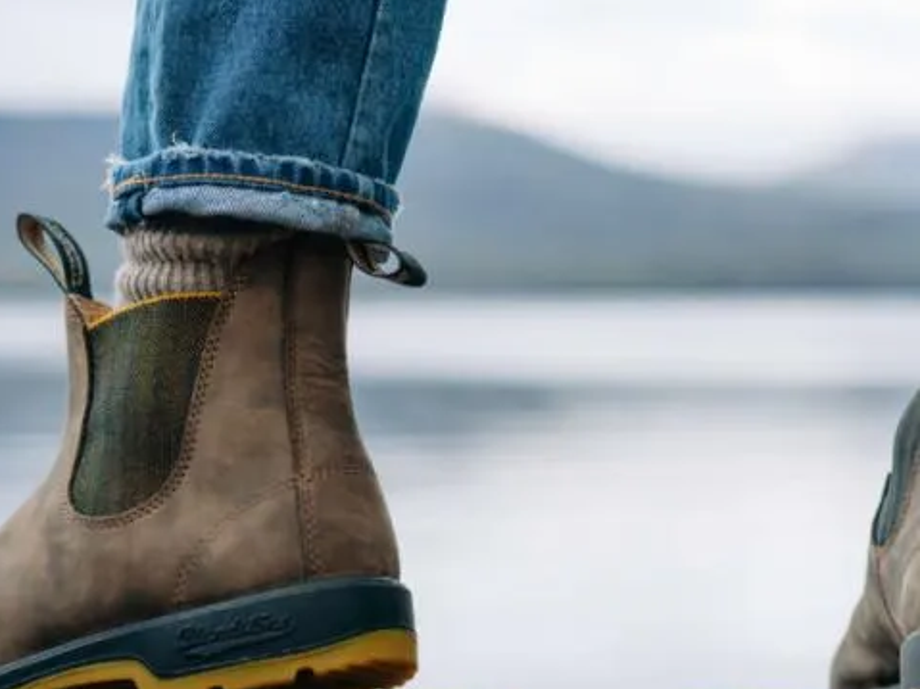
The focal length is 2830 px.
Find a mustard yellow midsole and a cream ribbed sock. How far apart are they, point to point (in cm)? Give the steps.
Mustard yellow midsole: pixel (137, 676), depth: about 129.4 cm
Cream ribbed sock: pixel (185, 256), depth: about 129.2 cm
Gap across the image: about 19.3 cm
Depth gap = 129.4 - 129.2 = 0.2 cm
Total distance = sqrt(gap across the image^2 + depth gap^2) = sqrt(19.3^2 + 0.2^2) = 19.3 cm
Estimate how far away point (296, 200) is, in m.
1.25
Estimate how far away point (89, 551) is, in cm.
131.6
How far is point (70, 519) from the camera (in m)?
1.33
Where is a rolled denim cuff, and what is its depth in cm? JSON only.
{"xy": [250, 192], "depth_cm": 124.4}
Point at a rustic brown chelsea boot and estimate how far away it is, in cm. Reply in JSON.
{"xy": [148, 534], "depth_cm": 130.5}
